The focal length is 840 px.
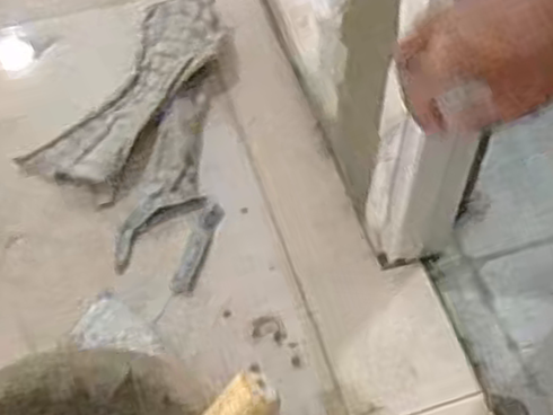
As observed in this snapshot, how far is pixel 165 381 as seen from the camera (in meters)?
0.61

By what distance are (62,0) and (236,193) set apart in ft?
1.22

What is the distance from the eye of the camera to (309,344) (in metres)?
0.78

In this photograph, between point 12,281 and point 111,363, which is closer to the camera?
point 111,363

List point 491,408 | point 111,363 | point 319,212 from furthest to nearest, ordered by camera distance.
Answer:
point 319,212 → point 491,408 → point 111,363

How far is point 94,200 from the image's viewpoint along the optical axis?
0.85 m

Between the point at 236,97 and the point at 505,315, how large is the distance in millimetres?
373

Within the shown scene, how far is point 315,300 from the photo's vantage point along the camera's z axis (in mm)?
810

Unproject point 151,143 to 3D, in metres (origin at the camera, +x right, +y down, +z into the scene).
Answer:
(-0.132, -0.067, 0.889)

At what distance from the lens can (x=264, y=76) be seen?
37.62 inches

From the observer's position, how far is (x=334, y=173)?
896mm

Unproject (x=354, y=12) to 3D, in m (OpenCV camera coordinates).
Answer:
(0.070, -0.173, 0.739)

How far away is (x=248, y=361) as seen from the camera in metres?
0.77

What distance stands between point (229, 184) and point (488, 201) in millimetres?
289

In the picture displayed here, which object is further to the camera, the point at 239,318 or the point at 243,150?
the point at 243,150

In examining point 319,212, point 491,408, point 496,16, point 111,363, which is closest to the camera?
point 496,16

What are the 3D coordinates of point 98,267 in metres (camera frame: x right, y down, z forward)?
(-0.171, 0.058, 0.815)

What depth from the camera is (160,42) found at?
94.9cm

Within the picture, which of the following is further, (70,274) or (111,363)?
(70,274)

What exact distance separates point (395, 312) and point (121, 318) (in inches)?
10.27

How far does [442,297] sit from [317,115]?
251mm

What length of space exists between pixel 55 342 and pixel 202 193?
8.10 inches

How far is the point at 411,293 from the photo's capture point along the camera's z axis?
2.702ft
